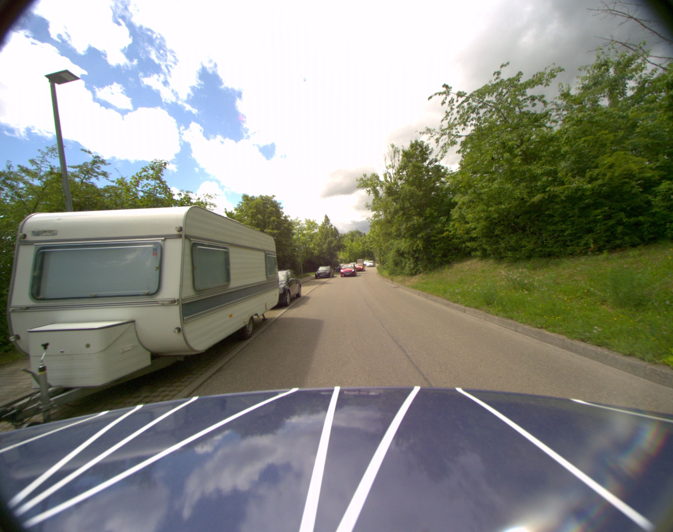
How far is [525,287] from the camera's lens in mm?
6547

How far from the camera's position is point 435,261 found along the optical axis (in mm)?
14471

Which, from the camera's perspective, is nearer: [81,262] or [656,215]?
[81,262]

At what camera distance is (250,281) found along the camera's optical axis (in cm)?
519

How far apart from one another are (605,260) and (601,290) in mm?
2370

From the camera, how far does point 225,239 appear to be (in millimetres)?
4121

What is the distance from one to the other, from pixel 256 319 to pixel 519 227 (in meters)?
10.1

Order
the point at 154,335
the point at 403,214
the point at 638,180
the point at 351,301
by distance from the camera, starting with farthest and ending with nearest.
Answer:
the point at 403,214 → the point at 351,301 → the point at 638,180 → the point at 154,335

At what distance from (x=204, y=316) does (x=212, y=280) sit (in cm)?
64

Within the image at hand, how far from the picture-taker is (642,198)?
636 centimetres

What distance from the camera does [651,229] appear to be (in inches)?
238

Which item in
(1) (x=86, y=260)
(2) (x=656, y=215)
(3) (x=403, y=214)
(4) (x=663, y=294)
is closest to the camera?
(1) (x=86, y=260)

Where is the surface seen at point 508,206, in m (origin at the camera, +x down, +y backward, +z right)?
(-2.00, -7.56, 5.46)

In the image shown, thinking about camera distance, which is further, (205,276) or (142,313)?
(205,276)

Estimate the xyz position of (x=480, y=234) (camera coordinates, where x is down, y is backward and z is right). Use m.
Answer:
(-1.43, -9.99, 6.05)

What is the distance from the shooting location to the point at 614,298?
4.26m

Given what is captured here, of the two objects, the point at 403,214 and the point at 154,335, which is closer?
the point at 154,335

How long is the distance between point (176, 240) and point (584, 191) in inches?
360

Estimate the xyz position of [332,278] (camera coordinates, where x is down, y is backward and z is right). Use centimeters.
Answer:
(116, -2788, -66)

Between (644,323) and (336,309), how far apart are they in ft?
24.4

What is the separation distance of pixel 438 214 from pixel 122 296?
52.7ft

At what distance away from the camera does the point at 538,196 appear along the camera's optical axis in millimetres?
7358

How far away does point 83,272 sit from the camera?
115 inches
